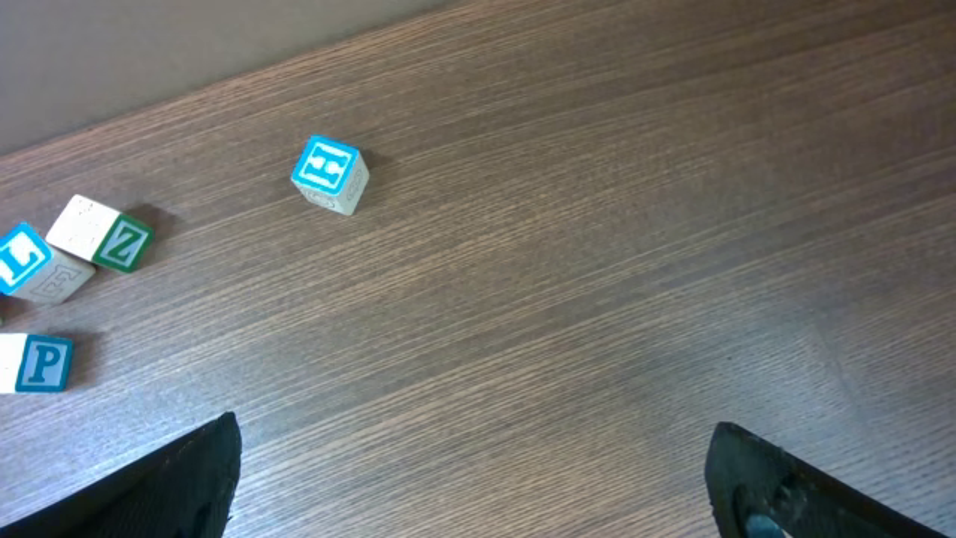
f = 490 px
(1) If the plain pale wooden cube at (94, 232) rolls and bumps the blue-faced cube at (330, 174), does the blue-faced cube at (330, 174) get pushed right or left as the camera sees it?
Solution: right
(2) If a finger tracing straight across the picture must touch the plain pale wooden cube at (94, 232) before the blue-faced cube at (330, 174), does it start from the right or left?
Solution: left
